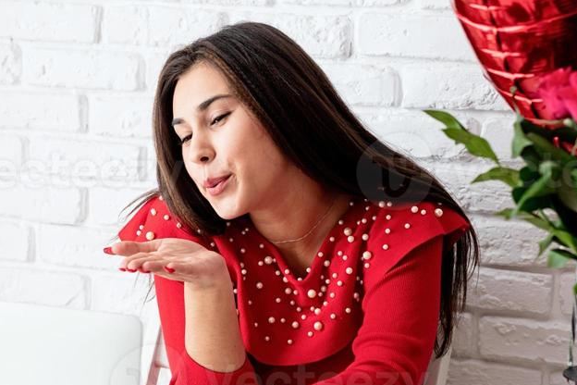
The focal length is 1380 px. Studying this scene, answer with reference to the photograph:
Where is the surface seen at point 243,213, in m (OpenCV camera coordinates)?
(-0.07, 0.03, 2.00)

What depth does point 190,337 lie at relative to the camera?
6.55 ft

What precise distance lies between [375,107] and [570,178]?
100cm

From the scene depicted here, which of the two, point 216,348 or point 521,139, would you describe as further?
point 216,348

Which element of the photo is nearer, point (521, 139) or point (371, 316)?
point (521, 139)

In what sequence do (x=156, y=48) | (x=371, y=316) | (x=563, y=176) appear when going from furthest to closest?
(x=156, y=48) > (x=371, y=316) > (x=563, y=176)

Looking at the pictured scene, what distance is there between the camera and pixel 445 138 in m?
2.19

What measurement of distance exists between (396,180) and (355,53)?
0.94 feet

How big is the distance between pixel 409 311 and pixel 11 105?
36.8 inches

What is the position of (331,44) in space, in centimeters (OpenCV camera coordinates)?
(7, -24, 224)

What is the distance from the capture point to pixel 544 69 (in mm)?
1389

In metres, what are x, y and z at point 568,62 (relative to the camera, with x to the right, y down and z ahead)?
(0.28, -0.13, 1.38)

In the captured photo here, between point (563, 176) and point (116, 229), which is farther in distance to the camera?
point (116, 229)

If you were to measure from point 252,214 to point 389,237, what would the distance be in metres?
0.23

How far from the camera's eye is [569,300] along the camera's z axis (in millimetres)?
2185

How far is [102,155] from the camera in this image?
2.43 meters

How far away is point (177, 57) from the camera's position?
203 cm

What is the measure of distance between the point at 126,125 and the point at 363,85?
0.44 m

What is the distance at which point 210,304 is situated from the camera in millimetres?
1959

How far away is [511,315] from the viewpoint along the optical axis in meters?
2.22

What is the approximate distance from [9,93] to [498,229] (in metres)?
0.91

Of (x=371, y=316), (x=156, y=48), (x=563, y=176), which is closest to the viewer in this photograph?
(x=563, y=176)

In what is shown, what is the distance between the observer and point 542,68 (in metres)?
1.39
